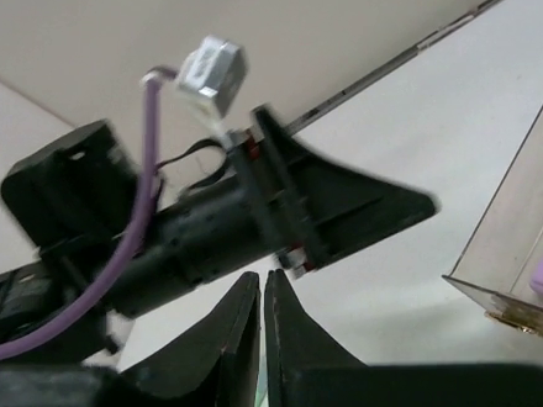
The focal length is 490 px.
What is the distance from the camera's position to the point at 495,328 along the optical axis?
0.336 metres

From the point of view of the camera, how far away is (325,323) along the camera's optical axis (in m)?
0.482

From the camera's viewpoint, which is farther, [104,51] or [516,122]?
[104,51]

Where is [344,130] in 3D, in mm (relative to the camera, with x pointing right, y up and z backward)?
(103, 102, -685)

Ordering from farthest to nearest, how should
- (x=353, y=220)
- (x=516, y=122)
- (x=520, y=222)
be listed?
(x=516, y=122), (x=520, y=222), (x=353, y=220)

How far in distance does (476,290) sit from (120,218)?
0.215 m

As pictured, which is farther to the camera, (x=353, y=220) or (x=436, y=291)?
(x=436, y=291)

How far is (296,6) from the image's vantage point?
67.9 centimetres

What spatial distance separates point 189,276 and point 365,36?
0.523 m

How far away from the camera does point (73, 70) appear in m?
0.868

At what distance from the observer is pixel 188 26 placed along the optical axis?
745mm

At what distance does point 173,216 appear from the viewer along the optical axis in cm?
28.9

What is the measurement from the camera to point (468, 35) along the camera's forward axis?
1.890 ft

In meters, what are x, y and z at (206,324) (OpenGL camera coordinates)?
(-0.013, -0.025, -0.099)

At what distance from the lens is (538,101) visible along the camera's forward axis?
428 millimetres

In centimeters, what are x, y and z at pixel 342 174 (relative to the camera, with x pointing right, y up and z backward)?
(4.1, 1.6, -28.0)

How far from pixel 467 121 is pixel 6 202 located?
0.417m

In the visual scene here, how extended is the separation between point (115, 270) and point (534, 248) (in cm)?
28.9

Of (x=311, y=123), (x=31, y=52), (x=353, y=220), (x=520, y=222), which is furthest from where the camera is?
(x=31, y=52)

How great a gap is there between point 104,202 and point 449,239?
0.951ft

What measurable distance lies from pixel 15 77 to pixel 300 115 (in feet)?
1.746

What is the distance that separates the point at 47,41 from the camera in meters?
0.826

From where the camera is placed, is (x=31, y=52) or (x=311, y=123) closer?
(x=311, y=123)
